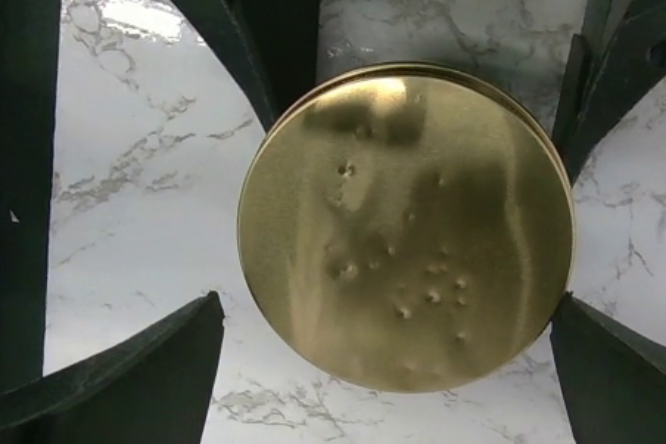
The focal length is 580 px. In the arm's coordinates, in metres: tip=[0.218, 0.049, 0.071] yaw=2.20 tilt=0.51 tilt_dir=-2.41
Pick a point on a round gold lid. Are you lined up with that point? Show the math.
Round gold lid: pixel (405, 217)
Going straight down, the gripper lands at: (384, 318)
Gap right in the image: about 0.006 m
Gap up in the image: about 0.028 m
Image right, in the arm's axes = (cos(yaw), sin(yaw)) = (cos(2.20), sin(2.20)) = (-0.589, 0.808)
Image up, in the arm's axes = (-sin(yaw), cos(yaw)) = (-0.808, -0.589)
Move = gap right * image right + gap up * image up = 0.006 * (-0.589, 0.808) + 0.028 * (-0.808, -0.589) = (-0.026, -0.012) m
Target = tip + move = (0.218, 0.049) + (-0.026, -0.012) = (0.192, 0.037) m
Distance to move = sqrt((-0.026)^2 + (-0.012)^2) = 0.029 m
Lined up (within 0.02 m)? 0.029 >= 0.02, so no
